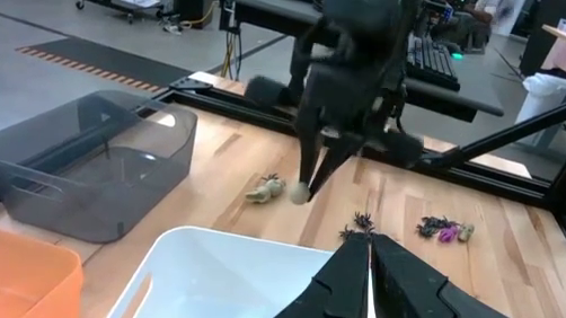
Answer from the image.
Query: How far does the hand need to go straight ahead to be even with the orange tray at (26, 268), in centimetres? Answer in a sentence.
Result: In the pointing direction, the distance still to close between the jaws and the orange tray at (26, 268) is 16.0 centimetres.
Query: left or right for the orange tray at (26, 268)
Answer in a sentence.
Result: Aligning the TCP with the orange tray at (26, 268) requires a shift to the left.
